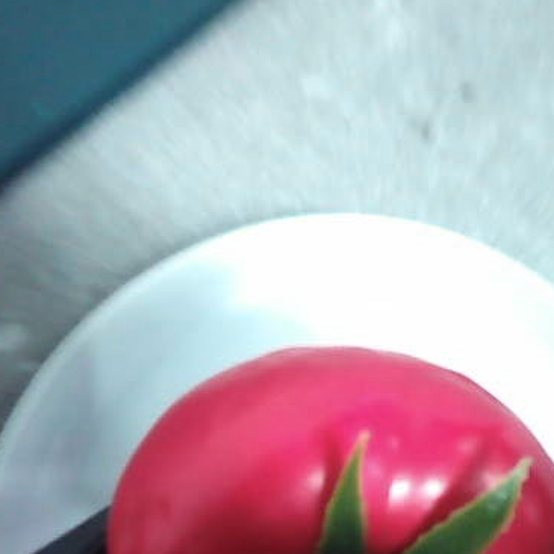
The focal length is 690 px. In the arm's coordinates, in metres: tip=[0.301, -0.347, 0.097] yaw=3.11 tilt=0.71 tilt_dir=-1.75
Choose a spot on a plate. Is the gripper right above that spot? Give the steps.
Plate: pixel (161, 344)
Going straight down, the gripper lands at: (360, 511)
Offset right in the picture ≈ -0.049 m
Offset up in the picture ≈ 0.052 m
Picture right, in the arm's axes = (cos(yaw), sin(yaw)) = (cos(3.11), sin(3.11)) = (-1.000, 0.032)
Picture up, in the arm's axes = (-sin(yaw), cos(yaw)) = (-0.032, -1.000)
Move = offset right · picture right + offset up · picture up = -0.049 · (-1.000, 0.032) + 0.052 · (-0.032, -1.000) = (0.047, -0.054) m
Target = tip + move = (0.301, -0.347) + (0.047, -0.054) = (0.348, -0.401) m
Distance to move = √(0.047² + (-0.054)²) = 0.072 m
Lined up (within 0.02 m)? 0.072 ≥ 0.02, so no
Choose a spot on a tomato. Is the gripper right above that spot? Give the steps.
Tomato: pixel (353, 512)
Going straight down, the gripper lands at: (360, 511)
Offset right in the picture ≈ -0.005 m
Offset up in the picture ≈ -0.003 m
Picture right, in the arm's axes = (cos(yaw), sin(yaw)) = (cos(3.11), sin(3.11)) = (-1.000, 0.032)
Picture up, in the arm's axes = (-sin(yaw), cos(yaw)) = (-0.032, -1.000)
Move = offset right · picture right + offset up · picture up = -0.005 · (-1.000, 0.032) + (-0.003) · (-0.032, -1.000) = (0.005, 0.003) m
Target = tip + move = (0.301, -0.347) + (0.005, 0.003) = (0.306, -0.344) m
Distance to move = √(0.005² + 0.003²) = 0.006 m
Lined up (within 0.02 m)? 0.006 < 0.02, so yes
